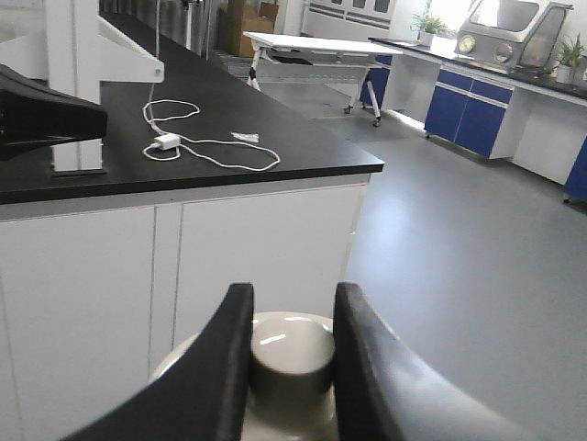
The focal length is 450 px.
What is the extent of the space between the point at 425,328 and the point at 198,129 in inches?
48.65

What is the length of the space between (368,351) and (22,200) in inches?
34.47

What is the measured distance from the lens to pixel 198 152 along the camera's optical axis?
1100 millimetres

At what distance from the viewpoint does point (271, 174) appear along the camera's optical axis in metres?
1.06

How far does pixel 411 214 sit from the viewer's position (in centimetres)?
286.8

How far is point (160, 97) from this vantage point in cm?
149.5

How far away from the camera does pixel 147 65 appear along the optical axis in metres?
0.92

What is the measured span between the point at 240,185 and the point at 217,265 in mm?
218

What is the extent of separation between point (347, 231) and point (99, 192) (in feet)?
2.22

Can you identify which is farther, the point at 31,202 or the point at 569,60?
the point at 569,60

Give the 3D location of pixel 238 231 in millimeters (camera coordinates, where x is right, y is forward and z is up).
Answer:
(-122, 1097, -62)

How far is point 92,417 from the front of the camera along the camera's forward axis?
1.15 m

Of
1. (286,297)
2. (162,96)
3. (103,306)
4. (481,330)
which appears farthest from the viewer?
(481,330)

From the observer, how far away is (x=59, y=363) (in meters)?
1.02

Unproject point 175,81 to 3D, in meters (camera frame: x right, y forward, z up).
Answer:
(-0.434, 1.749, 0.479)

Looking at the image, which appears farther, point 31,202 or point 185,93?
point 185,93

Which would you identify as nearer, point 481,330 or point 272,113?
point 272,113

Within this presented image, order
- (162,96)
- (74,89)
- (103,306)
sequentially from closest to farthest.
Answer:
(74,89), (103,306), (162,96)

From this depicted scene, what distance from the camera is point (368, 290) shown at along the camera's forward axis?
6.701 feet

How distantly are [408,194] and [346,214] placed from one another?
2.03 metres

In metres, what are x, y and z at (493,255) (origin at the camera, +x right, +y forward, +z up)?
(1.130, 2.517, -0.273)

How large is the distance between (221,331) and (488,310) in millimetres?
2196

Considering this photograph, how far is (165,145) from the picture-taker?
106.5 cm
